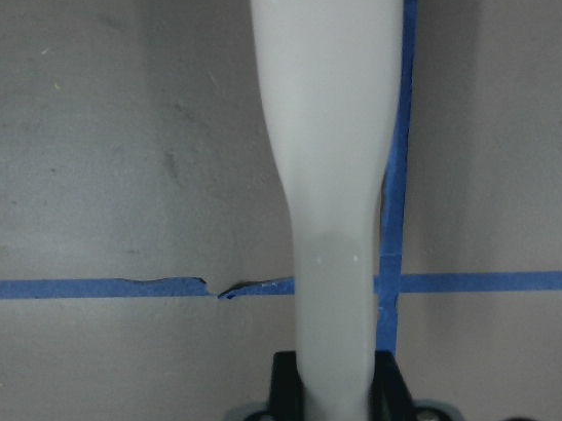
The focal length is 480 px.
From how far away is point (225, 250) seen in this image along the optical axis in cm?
21.3

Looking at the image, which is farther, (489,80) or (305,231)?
(489,80)

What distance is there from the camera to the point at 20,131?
0.196 meters

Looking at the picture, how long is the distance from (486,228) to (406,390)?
0.101 metres

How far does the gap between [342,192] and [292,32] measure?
1.84 inches

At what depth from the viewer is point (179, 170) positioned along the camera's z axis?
199 mm

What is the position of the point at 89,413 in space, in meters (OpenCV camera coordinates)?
(-0.100, 0.107, 0.253)

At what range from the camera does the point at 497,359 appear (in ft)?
0.754

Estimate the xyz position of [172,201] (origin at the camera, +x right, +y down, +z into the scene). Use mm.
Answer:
(-46, -4, 205)

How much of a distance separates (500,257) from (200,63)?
15.1 cm

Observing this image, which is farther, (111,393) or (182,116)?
(111,393)

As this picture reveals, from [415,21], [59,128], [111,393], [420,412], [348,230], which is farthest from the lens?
[111,393]

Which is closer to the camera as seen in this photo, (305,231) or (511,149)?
(305,231)

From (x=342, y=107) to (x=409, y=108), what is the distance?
0.061m

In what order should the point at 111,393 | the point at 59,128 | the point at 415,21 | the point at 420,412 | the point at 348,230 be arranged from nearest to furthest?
the point at 420,412, the point at 348,230, the point at 415,21, the point at 59,128, the point at 111,393

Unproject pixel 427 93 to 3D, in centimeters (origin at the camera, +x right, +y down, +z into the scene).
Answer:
(5.7, -4.5, 18.2)

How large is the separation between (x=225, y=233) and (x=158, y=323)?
5.9cm

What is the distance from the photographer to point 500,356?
22.9 cm

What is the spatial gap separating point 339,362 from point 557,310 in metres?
0.133

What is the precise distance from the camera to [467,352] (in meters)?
0.229

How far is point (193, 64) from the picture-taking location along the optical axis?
0.182 m

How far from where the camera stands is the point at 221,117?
19.0 cm

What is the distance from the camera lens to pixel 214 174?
199mm
